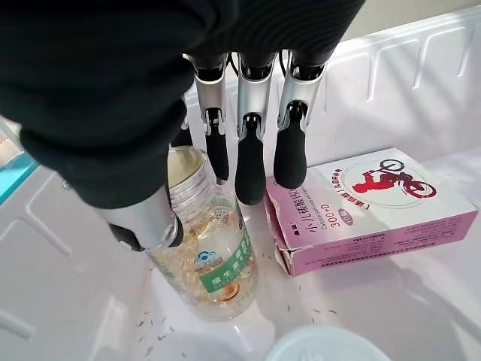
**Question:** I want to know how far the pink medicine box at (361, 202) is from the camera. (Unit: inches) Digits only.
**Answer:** 5.9

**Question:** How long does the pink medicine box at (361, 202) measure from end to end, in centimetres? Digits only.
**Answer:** 11.4

